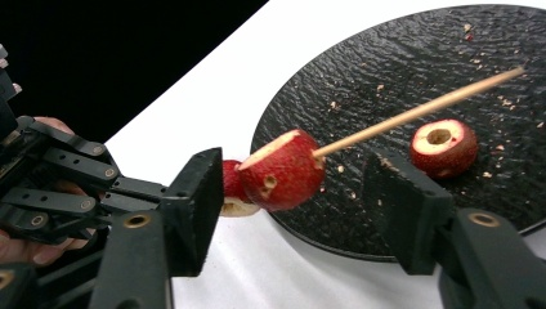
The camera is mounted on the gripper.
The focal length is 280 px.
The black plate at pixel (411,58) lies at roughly 22 cm from the camera.
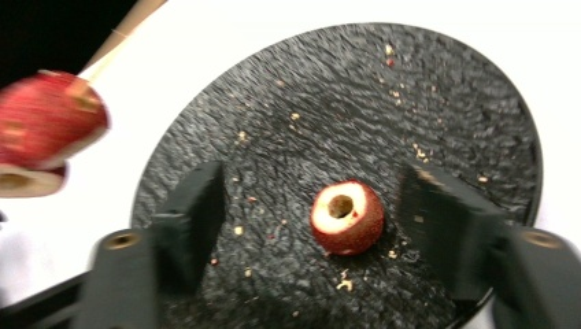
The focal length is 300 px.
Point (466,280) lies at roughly 7 cm from the camera.
